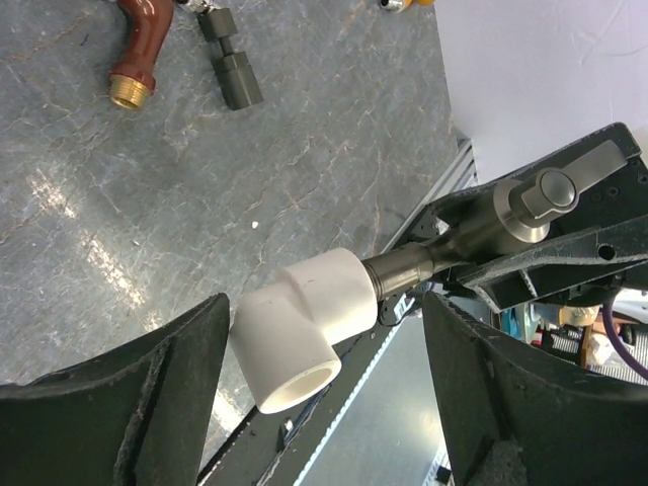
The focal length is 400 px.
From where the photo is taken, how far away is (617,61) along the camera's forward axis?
21.97 inches

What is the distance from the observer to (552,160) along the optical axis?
209 mm

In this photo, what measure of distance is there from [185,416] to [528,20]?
69.2 cm

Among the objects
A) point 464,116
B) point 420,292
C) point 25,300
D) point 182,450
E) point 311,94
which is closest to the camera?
point 182,450

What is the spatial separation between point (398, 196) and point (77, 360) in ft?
1.401

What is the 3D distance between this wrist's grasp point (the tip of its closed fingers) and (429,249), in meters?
0.067

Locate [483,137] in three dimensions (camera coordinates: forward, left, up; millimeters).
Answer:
(729, -283, 198)

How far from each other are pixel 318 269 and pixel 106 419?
11.2 cm

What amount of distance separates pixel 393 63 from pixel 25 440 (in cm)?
55.3

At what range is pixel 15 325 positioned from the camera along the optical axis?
0.755ft

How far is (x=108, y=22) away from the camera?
25.4 centimetres

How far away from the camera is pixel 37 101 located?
0.750ft

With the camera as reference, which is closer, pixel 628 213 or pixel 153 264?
pixel 628 213

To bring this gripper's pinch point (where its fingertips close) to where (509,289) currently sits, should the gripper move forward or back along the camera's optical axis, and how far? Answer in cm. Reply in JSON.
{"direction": "forward", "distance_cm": 7.8}

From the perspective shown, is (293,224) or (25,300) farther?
(293,224)

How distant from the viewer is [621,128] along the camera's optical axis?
209 mm

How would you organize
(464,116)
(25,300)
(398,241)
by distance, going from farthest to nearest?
(464,116), (398,241), (25,300)

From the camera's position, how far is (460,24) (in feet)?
2.051

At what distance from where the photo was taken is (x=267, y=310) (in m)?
0.156

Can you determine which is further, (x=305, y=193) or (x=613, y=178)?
(x=305, y=193)

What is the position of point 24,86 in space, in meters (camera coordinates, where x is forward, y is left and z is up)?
(0.223, 0.173, 0.090)

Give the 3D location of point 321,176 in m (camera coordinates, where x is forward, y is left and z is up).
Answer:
(0.429, 0.009, 0.073)

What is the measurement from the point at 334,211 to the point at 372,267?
275mm

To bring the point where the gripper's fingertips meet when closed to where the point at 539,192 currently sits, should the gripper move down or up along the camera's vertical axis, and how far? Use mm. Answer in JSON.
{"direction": "up", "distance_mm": 38}

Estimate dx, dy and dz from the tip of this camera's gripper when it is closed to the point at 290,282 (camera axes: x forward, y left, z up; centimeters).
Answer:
(1.6, 1.5, 0.3)

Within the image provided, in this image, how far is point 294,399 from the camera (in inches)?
6.16

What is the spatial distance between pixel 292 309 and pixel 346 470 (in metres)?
0.456
